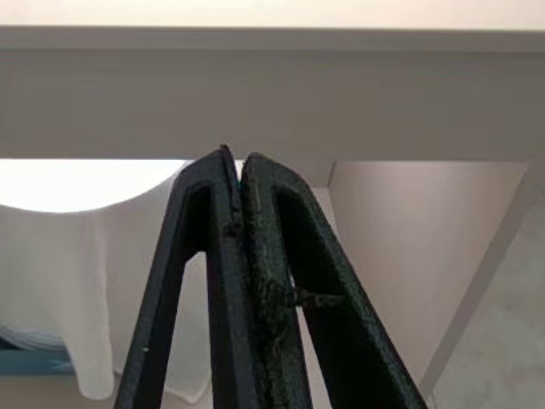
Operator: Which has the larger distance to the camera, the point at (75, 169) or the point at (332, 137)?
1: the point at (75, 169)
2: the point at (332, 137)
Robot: 1
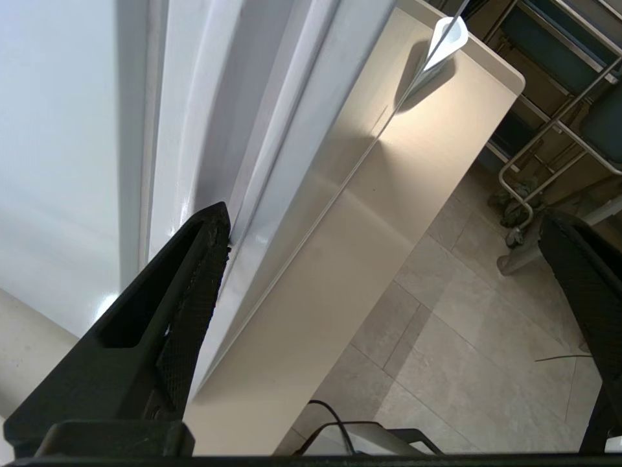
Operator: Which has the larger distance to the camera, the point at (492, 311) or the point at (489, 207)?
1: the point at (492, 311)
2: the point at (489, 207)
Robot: 2
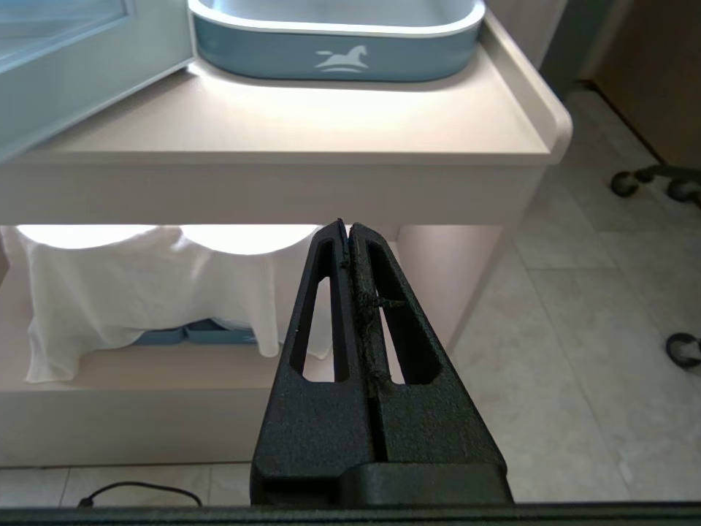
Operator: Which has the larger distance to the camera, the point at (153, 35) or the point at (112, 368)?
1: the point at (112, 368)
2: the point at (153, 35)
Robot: 1
